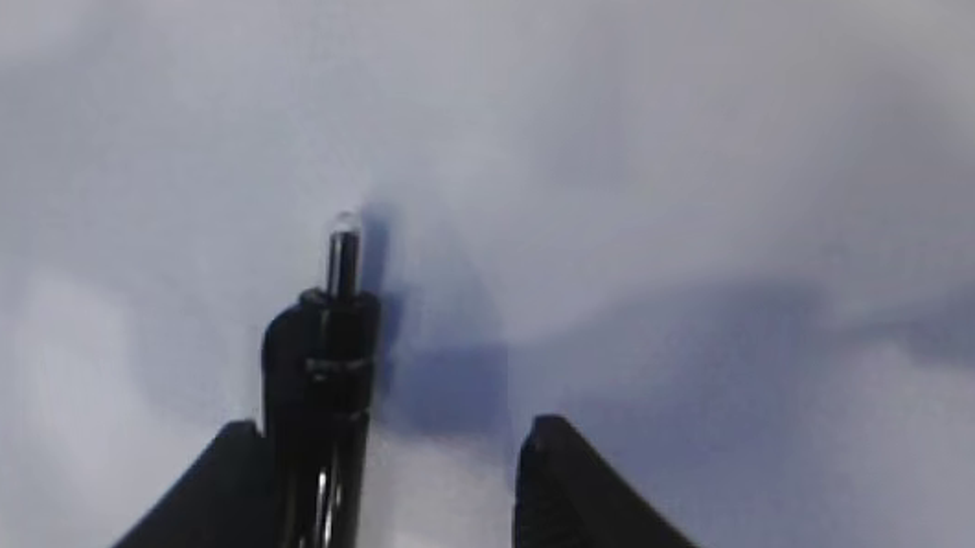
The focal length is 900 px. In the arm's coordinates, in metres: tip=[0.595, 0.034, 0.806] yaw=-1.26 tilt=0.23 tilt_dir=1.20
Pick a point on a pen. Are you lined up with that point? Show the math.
Pen: pixel (317, 530)
Spot straight below the gripper: (398, 411)
Offset right in the image ≈ -0.010 m
Offset up in the image ≈ -0.014 m
Image right, in the arm's axes = (cos(yaw), sin(yaw)) = (cos(-1.26), sin(-1.26)) = (0.306, -0.952)
Image up, in the arm's axes = (-sin(yaw), cos(yaw)) = (0.952, 0.306)
Move = offset right × image right + offset up × image up = -0.010 × (0.306, -0.952) + (-0.014) × (0.952, 0.306) = (-0.016, 0.005) m
New position = tip + move = (0.595, 0.034) + (-0.016, 0.005) = (0.579, 0.039) m
Distance to move = √((-0.016)² + 0.005²) = 0.017 m
Lined up (within 0.02 m)? 0.017 < 0.02, so yes
